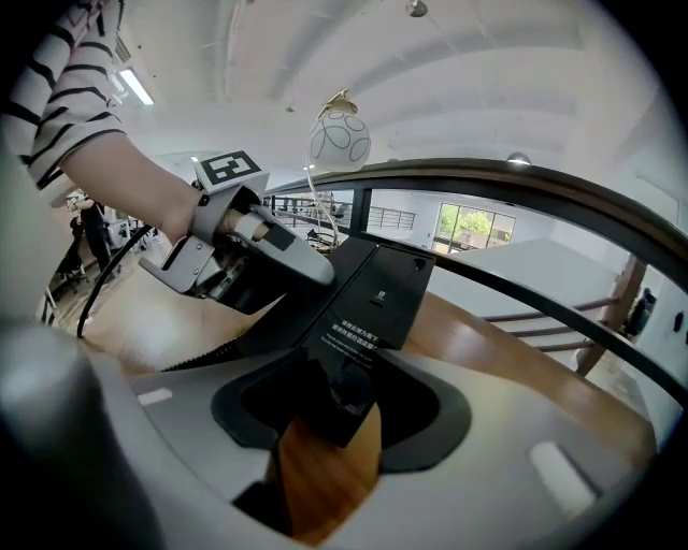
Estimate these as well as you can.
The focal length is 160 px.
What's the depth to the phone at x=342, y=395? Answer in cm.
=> Approximately 9.5 cm.
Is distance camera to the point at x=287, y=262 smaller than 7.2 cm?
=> Nope.
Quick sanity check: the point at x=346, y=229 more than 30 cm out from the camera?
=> Yep.
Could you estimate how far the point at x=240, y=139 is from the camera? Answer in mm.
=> Approximately 3148 mm.
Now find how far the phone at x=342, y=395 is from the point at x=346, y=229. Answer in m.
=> Approximately 0.613 m.
